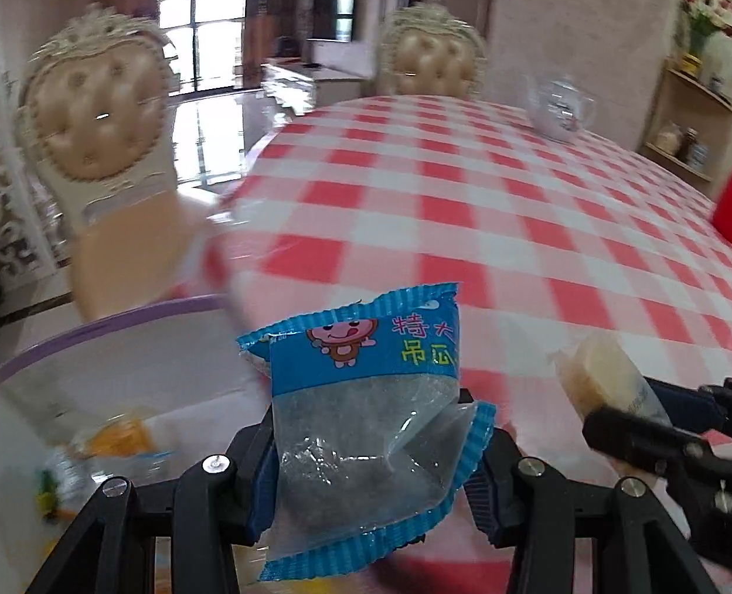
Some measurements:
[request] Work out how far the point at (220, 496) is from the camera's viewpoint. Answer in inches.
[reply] 2.8 in from the camera.
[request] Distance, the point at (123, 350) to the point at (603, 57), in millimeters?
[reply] 1781 mm or so.
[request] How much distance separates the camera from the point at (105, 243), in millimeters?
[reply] I'd estimate 730 mm.
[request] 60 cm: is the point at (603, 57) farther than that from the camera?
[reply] yes
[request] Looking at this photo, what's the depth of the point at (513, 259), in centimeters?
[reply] Approximately 29.1 cm.
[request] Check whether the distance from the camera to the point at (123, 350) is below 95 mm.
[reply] no
